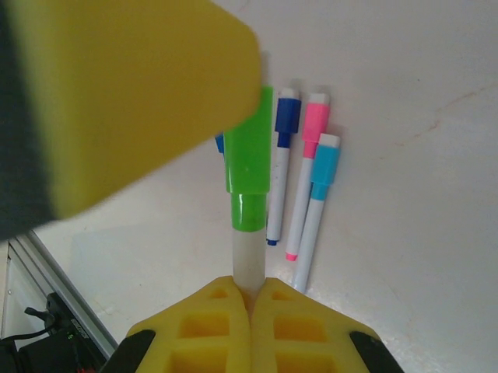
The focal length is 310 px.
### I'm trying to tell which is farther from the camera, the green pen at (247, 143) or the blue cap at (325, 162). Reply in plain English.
For the green pen at (247, 143) versus the blue cap at (325, 162), the deeper object is the blue cap.

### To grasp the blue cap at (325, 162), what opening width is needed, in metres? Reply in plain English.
To fit around the blue cap at (325, 162), the fingers should spread 0.015 metres.

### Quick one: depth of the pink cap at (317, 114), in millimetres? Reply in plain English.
The pink cap at (317, 114) is at a depth of 193 millimetres.

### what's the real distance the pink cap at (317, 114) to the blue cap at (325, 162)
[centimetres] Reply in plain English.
The distance of the pink cap at (317, 114) from the blue cap at (325, 162) is about 3.1 centimetres.

